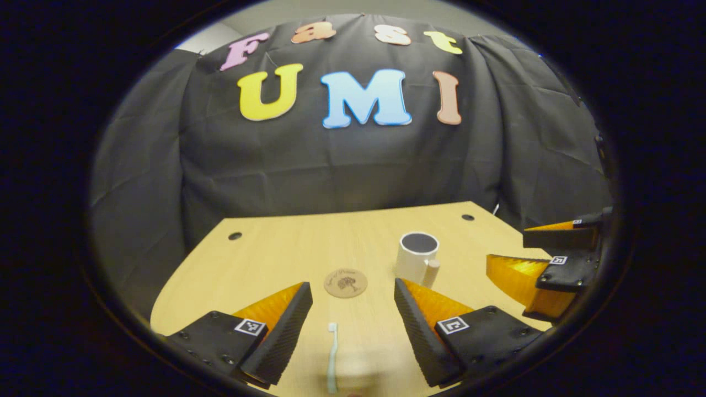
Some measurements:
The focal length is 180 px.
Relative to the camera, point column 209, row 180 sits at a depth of 0.757 meters.
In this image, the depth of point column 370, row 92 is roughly 0.666 meters.
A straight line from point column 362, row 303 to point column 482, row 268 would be 0.325 meters long.
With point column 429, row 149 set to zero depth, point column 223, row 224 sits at -0.158 meters.
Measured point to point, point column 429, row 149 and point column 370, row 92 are 0.422 meters apart.
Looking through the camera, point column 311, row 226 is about 0.631 meters away.
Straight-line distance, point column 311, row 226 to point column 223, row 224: 0.414 meters.
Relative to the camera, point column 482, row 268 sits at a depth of 0.341 meters.
